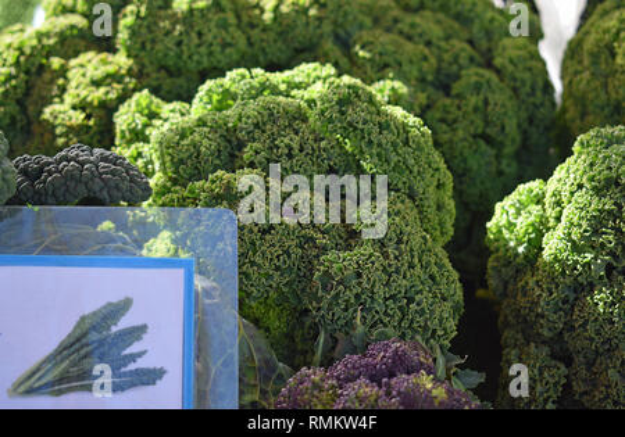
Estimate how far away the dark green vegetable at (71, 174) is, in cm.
82.0
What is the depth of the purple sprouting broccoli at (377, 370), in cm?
74.6
